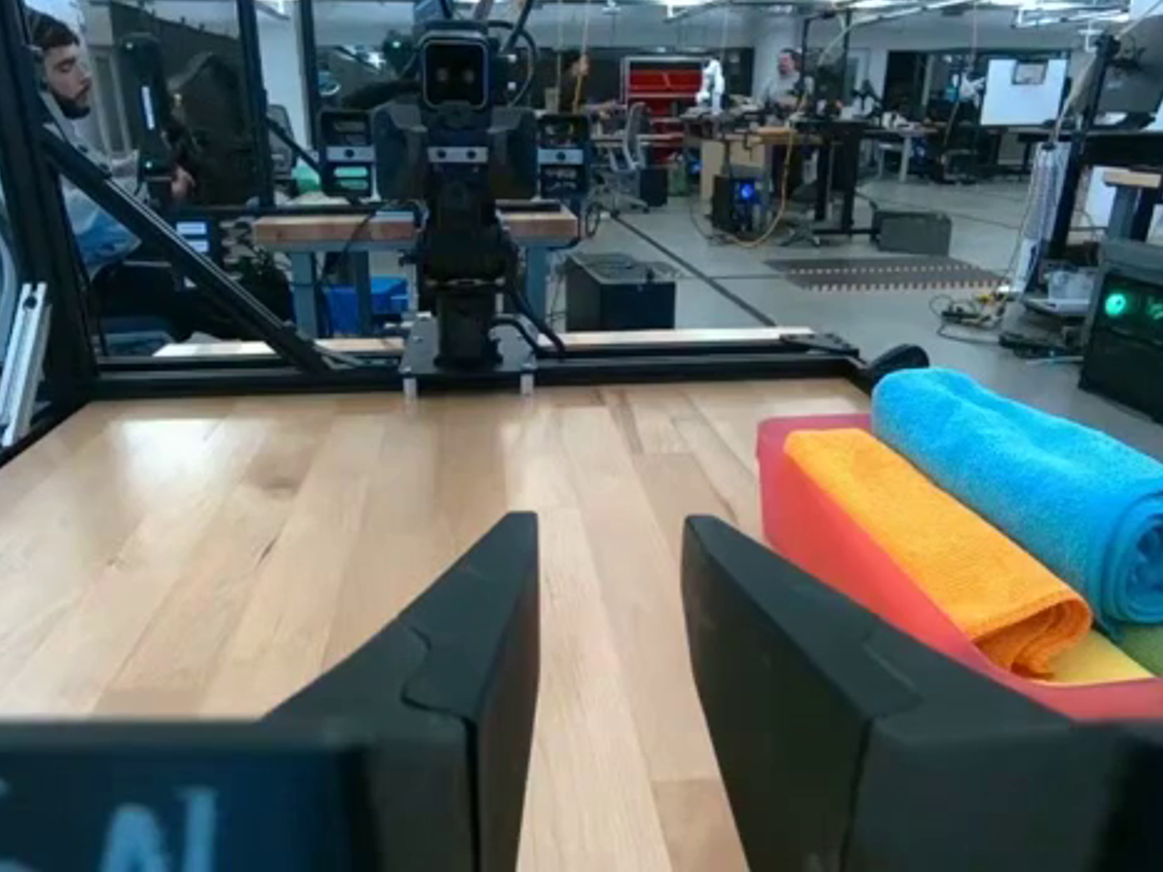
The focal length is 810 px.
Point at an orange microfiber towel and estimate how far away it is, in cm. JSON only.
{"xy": [1024, 614], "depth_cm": 31.5}
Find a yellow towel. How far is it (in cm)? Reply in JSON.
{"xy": [1094, 661], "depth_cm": 31.7}
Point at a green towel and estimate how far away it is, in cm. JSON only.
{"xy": [1156, 646], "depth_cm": 33.0}
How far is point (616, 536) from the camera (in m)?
0.499
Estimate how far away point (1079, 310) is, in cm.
281.9
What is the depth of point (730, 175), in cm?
453.8
